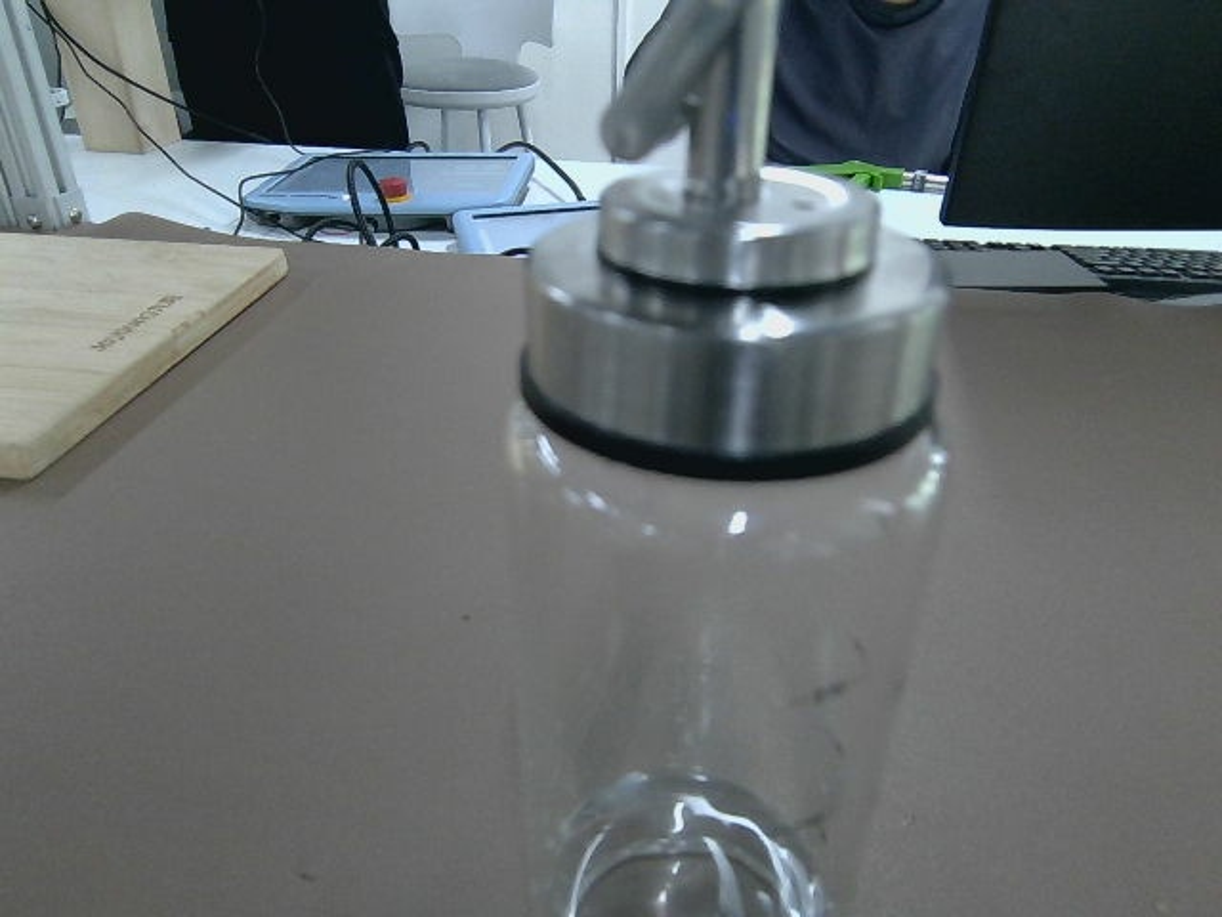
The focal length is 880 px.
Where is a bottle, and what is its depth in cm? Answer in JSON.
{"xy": [684, 778], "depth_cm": 24.0}
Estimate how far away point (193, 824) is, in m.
0.225
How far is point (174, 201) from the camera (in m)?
1.033
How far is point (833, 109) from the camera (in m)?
1.310
